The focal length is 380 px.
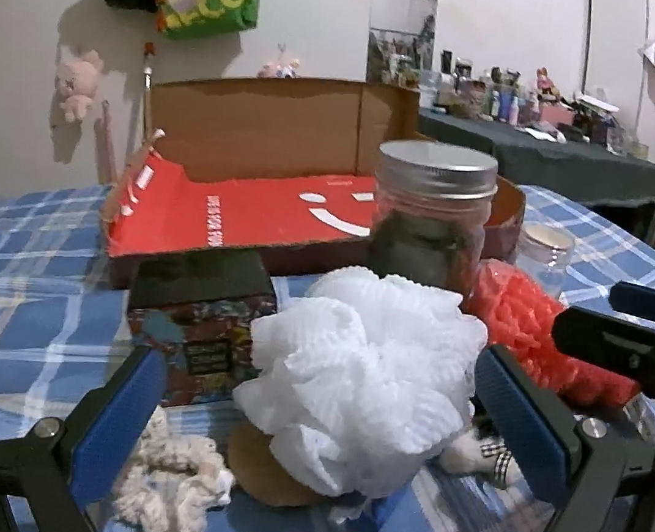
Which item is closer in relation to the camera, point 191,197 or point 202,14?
point 191,197

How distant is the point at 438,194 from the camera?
0.15 m

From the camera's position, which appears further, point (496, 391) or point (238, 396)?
point (238, 396)

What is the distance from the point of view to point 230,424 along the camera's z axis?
0.17 m

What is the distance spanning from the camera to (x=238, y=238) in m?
0.34

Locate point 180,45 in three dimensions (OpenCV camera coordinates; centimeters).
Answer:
(-51.6, -76.4, 107.4)

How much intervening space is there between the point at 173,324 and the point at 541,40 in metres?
2.01

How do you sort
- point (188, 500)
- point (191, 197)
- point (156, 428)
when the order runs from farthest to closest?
1. point (191, 197)
2. point (156, 428)
3. point (188, 500)

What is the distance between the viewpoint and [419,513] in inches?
5.25

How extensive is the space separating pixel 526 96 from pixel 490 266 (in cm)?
152.4

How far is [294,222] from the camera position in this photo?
0.37 metres

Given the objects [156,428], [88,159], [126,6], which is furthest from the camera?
[88,159]

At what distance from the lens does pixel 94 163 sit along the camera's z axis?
1186 millimetres

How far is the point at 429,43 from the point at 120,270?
150.5cm

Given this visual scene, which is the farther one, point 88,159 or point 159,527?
point 88,159

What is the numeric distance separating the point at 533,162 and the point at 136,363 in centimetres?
104.5

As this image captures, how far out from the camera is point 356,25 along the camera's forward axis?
119.7cm

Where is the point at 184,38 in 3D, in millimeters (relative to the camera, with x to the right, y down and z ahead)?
(-463, -730, 986)

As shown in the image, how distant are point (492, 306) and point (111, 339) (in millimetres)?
217

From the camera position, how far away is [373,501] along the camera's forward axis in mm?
139

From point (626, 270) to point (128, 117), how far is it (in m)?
1.45

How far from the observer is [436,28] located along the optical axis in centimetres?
126.8

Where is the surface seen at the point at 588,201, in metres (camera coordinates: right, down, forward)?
(0.879, -0.200, 1.027)
